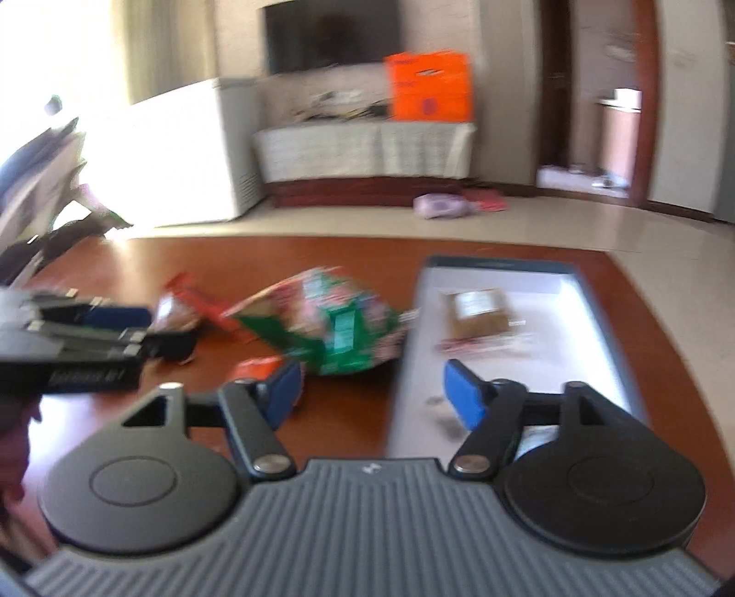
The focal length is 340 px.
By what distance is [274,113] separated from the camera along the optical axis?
82.57 inches

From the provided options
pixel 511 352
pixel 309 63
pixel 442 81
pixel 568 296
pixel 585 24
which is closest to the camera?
pixel 511 352

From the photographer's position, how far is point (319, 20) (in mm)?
1660

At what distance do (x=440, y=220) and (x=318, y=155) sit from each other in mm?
778

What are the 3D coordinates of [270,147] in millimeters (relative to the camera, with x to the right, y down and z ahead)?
(-612, -777, 1831)

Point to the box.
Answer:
(592,294)

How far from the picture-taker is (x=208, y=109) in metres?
1.52

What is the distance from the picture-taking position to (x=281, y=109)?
2078 mm

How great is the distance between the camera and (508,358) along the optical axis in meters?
0.27

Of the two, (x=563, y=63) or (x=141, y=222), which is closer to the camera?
(x=141, y=222)

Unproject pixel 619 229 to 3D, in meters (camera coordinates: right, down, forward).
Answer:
(1.442, -0.293, 1.610)

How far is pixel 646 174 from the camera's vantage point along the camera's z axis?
1.80 metres

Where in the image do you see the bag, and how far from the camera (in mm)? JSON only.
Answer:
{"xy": [340, 322], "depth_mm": 238}

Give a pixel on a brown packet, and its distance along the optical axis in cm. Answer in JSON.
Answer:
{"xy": [479, 310], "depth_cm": 28.9}

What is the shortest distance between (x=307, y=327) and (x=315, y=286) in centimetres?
3.1

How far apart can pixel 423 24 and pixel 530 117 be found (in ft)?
2.96

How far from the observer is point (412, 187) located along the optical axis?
1.84m

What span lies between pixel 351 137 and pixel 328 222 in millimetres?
488

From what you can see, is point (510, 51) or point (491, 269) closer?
point (491, 269)

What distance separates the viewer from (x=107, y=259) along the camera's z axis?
1.706 feet
